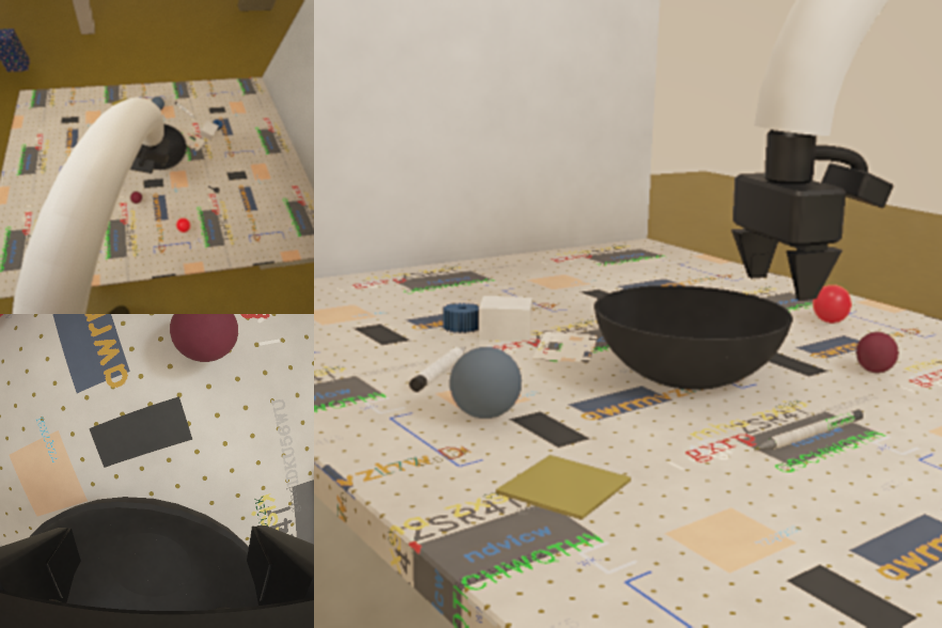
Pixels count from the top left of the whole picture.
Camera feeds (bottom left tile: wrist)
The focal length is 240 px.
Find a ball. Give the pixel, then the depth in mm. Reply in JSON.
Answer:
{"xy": [204, 329], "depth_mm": 106}

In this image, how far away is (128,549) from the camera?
19.1 centimetres

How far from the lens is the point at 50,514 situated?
0.634 ft

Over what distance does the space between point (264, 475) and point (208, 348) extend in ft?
0.33

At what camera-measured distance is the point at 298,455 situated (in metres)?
0.16

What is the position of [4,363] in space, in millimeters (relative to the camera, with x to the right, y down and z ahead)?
(-125, -88, 158)

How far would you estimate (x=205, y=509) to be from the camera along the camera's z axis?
0.18 m

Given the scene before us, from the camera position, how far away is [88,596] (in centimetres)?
19.5

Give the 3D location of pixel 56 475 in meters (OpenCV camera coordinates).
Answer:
(-0.080, 0.003, 0.182)

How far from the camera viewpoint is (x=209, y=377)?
5.88 inches

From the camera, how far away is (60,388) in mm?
161

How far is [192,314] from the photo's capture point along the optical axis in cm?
10.5

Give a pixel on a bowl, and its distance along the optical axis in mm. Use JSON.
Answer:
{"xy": [154, 556], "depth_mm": 190}
